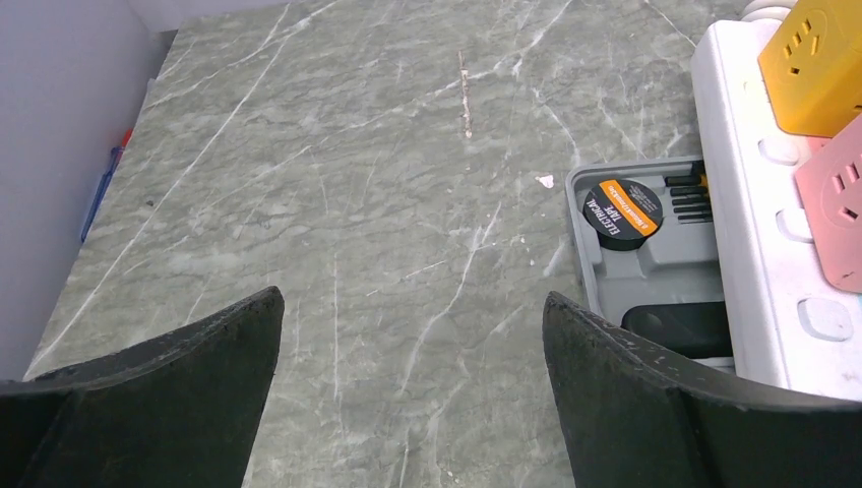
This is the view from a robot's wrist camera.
- How far ahead of the fingertips is the socket at pixel (827, 175), measured along the gripper's pointing direction, in cm?
- 5.1 centimeters
- Sideways distance, fingertips to the socket at pixel (827, 175), in cm?
- 16.2 centimeters to the right
